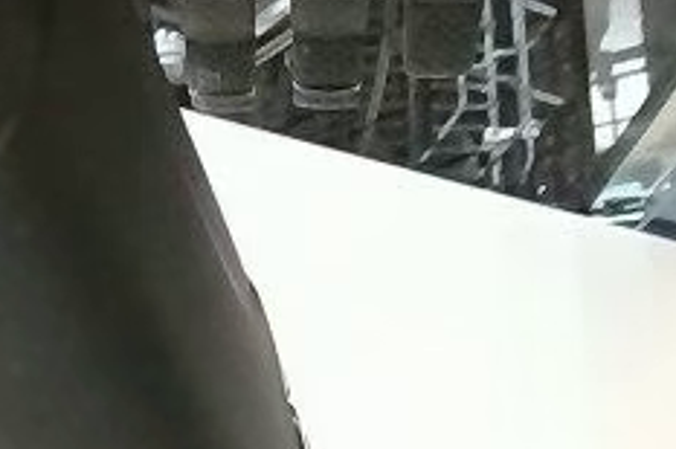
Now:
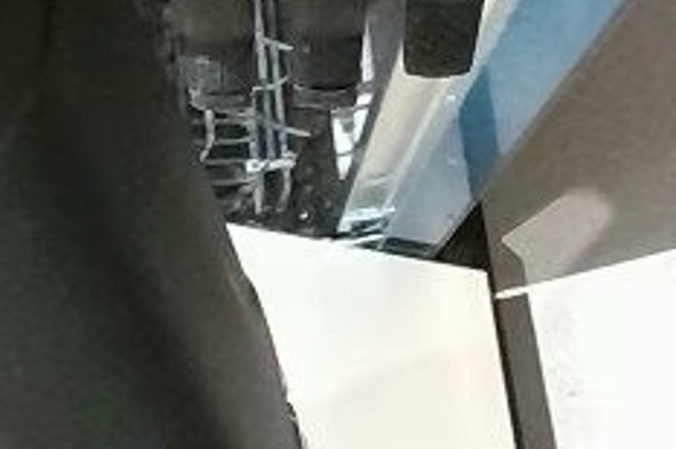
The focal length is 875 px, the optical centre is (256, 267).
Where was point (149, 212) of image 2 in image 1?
on the gripper
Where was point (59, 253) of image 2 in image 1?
on the gripper
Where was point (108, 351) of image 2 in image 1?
on the gripper
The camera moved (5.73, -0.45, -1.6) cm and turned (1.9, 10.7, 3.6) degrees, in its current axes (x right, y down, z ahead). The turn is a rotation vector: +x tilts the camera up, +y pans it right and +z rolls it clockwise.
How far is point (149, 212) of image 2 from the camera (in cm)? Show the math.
Same point in image 1: it moves with the camera, so can't triangulate
Depth by eye ≈ 6.2 cm
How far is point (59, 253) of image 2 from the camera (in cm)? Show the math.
Same point in image 1: it moves with the camera, so can't triangulate
Depth by eye ≈ 5.7 cm
